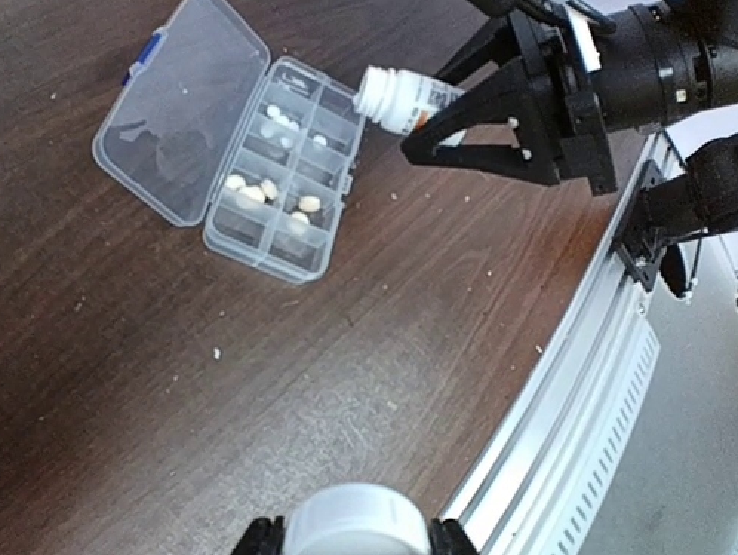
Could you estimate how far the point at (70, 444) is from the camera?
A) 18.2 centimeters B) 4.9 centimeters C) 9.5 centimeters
A
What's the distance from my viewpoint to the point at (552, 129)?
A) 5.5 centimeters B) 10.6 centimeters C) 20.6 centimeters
C
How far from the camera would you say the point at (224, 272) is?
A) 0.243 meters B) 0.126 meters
A
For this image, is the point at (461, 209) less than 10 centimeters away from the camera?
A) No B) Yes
A
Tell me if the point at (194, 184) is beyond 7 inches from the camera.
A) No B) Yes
B
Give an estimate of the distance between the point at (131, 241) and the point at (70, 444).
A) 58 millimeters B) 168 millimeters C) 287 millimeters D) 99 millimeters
D
